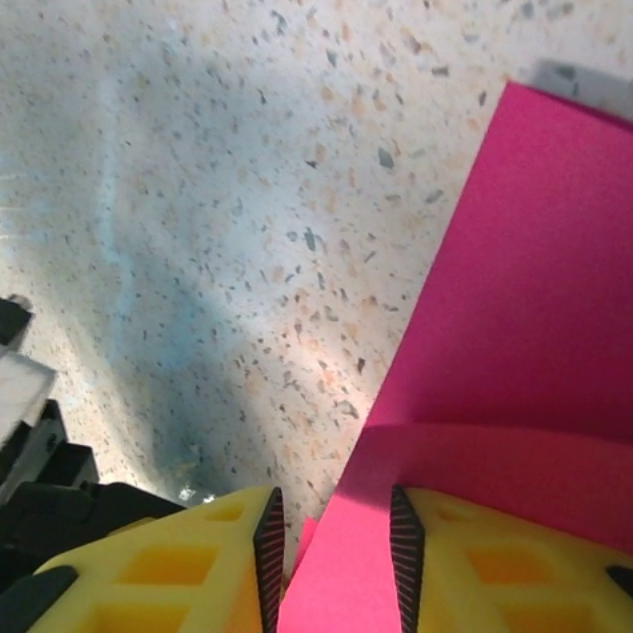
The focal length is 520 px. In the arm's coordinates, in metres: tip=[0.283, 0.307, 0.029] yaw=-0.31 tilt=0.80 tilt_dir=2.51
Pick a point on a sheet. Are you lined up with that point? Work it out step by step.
Sheet: pixel (593, 300)
Going straight down, the gripper lands at: (362, 497)
Error right in the picture ≈ 0.036 m
Error up in the picture ≈ 0.042 m
Picture right, in the arm's axes = (cos(yaw), sin(yaw)) = (cos(-0.31), sin(-0.31)) = (0.952, -0.305)
Picture up, in the arm's axes = (-sin(yaw), cos(yaw)) = (0.305, 0.952)
Move = error right × picture right + error up × picture up = 0.036 × (0.952, -0.305) + 0.042 × (0.305, 0.952) = (0.047, 0.029) m
Goal = tip + move = (0.283, 0.307) + (0.047, 0.029) = (0.330, 0.336) m
Length of the move = √(0.047² + 0.029²) = 0.055 m
Lined up (within 0.02 m)? 0.055 ≥ 0.02, so no
